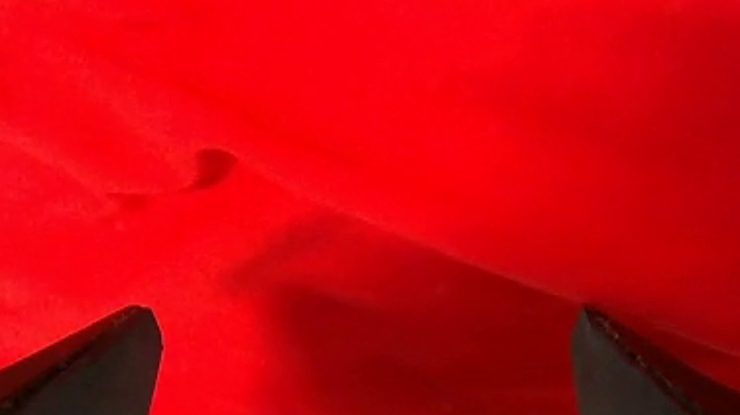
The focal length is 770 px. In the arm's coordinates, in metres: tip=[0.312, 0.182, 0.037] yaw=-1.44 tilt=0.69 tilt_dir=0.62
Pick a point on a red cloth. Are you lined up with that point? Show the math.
Red cloth: at (353, 65)
Spot straight below the gripper: (399, 297)
Gap right in the image ≈ -0.009 m
Gap up in the image ≈ 0.049 m
Image right, in the arm's axes = (cos(yaw), sin(yaw)) = (cos(-1.44), sin(-1.44)) = (0.130, -0.991)
Image up, in the arm's axes = (-sin(yaw), cos(yaw)) = (0.991, 0.130)
Move = gap right × image right + gap up × image up = -0.009 × (0.130, -0.991) + 0.049 × (0.991, 0.130) = (0.047, 0.015) m
Target = tip + move = (0.312, 0.182) + (0.047, 0.015) = (0.359, 0.197) m
Length of the move = √(0.047² + 0.015²) = 0.049 m
Lined up (within 0.02 m)? 0.049 ≥ 0.02, so no
